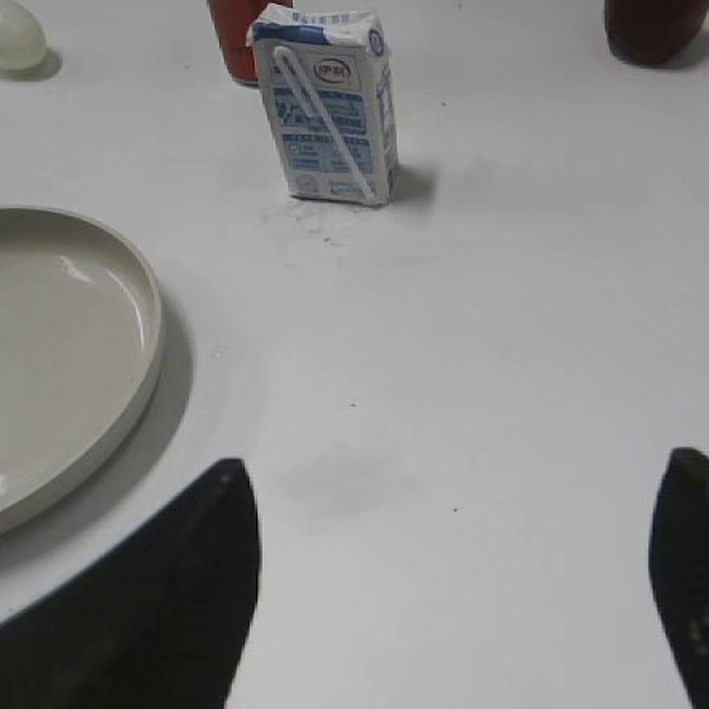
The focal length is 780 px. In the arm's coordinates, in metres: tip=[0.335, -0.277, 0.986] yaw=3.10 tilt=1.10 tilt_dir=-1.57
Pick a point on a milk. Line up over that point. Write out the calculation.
Milk: at (327, 108)
Where the gripper would land: below the image
Gap right in the image ≈ -0.075 m
Gap up in the image ≈ 0.307 m
Image right, in the arm's axes = (cos(yaw), sin(yaw)) = (cos(3.10), sin(3.10)) = (-0.999, 0.042)
Image up, in the arm's axes = (-sin(yaw), cos(yaw)) = (-0.042, -0.999)
Move = gap right * image right + gap up * image up = -0.075 * (-0.999, 0.042) + 0.307 * (-0.042, -0.999) = (0.062, -0.310) m
New position = tip + move = (0.335, -0.277) + (0.062, -0.310) = (0.397, -0.587) m
Distance to move = sqrt(0.062^2 + (-0.310)^2) = 0.316 m
Lined up before the move (within 0.02 m)? 0.316 >= 0.02, so no
